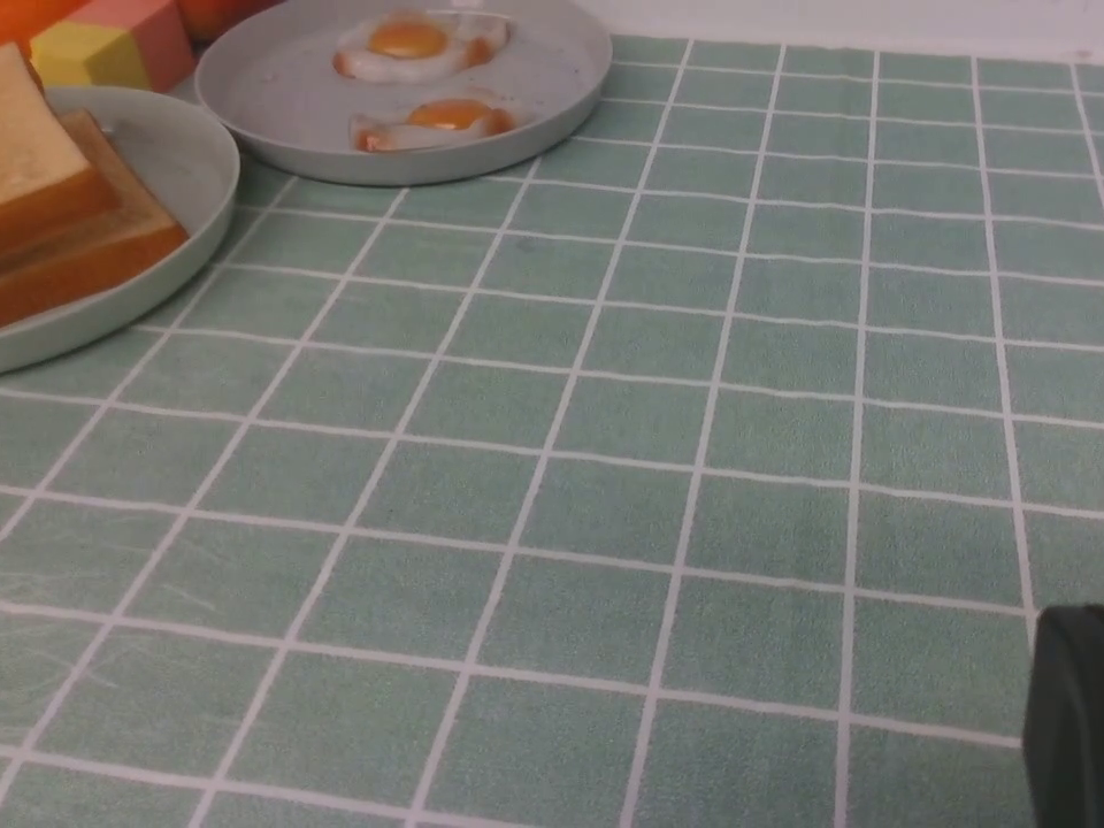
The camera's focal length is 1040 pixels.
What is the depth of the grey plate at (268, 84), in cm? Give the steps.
True size ≈ 17.9 cm
Edges: (196, 93), (600, 93)
Apparent size = 600 - 196 = 404 px
Depth = focal length · true size / apparent size = 1040 · 17.9 / 404 = 46.1 cm
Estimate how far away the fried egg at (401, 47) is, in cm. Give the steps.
True size ≈ 8.1 cm
Edges: (337, 47), (504, 47)
Apparent size = 504 - 337 = 167 px
Depth = focal length · true size / apparent size = 1040 · 8.1 / 167 = 50.4 cm
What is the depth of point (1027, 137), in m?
0.480
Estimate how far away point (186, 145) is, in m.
0.438
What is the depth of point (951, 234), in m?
0.420
